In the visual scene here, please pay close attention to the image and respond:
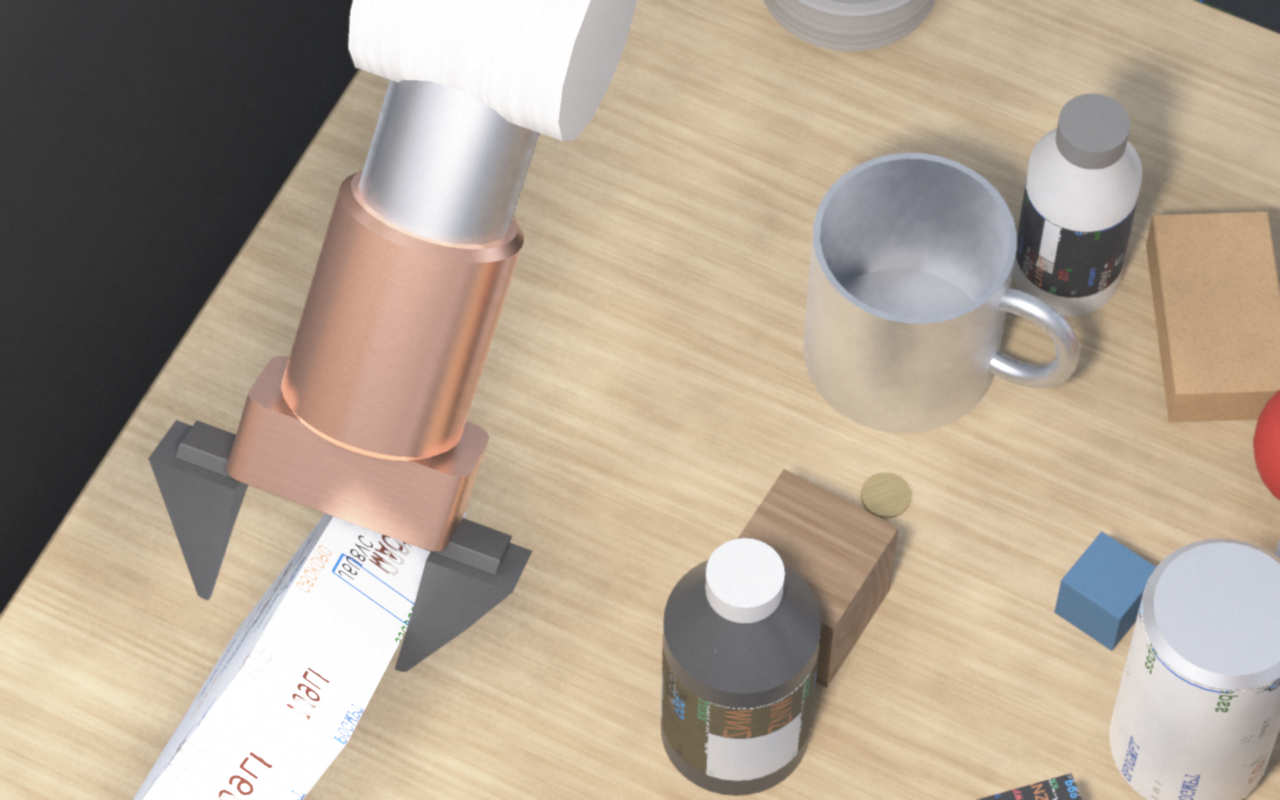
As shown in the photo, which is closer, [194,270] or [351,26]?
[351,26]

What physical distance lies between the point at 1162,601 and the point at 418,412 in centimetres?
39.8

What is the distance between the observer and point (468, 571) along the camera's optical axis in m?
1.252

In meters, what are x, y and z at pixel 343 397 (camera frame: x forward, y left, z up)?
(1.216, 0.093, 0.001)

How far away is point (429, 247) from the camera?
1.192 m

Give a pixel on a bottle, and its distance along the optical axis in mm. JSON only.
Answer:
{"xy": [1078, 207], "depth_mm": 1639}

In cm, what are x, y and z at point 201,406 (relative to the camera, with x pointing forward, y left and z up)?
(168.3, 19.0, -0.3)

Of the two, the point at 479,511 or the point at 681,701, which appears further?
the point at 479,511

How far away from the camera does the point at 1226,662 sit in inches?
58.51

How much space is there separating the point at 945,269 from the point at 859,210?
62mm

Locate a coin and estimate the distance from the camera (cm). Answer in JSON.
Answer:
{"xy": [886, 495], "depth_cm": 166.0}

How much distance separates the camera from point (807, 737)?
5.212 ft

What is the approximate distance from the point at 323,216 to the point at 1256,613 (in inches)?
18.76

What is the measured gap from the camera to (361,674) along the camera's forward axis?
123.6cm

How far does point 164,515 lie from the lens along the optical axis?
1.655 meters

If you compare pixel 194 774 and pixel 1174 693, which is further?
pixel 1174 693

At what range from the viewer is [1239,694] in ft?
4.884

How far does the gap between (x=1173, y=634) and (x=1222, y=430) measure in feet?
0.684

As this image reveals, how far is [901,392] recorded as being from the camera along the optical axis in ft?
5.409
